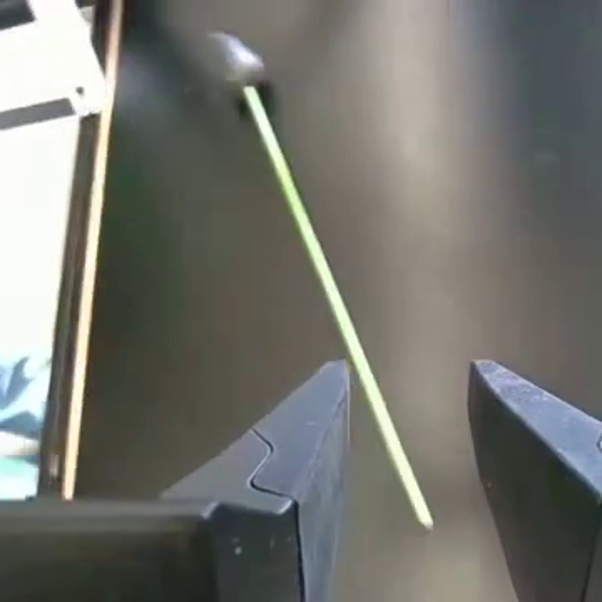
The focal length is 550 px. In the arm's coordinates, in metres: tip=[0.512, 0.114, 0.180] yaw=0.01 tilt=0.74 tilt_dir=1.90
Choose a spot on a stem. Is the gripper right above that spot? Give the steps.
Stem: at (343, 320)
Spot straight below the gripper: (488, 447)
Error right in the picture ≈ -0.076 m
Error up in the picture ≈ 0.072 m
Picture right, in the arm's axes = (cos(yaw), sin(yaw)) = (cos(0.01), sin(0.01)) = (1.000, 0.010)
Picture up, in the arm's axes = (-sin(yaw), cos(yaw)) = (-0.010, 1.000)
Move = error right × picture right + error up × picture up = -0.076 × (1.000, 0.010) + 0.072 × (-0.010, 1.000) = (-0.077, 0.071) m
Goal = tip + move = (0.512, 0.114) + (-0.077, 0.071) = (0.435, 0.185) m
Length of the move = √((-0.077)² + 0.071²) = 0.105 m
Lined up (within 0.02 m)? 0.105 ≥ 0.02, so no
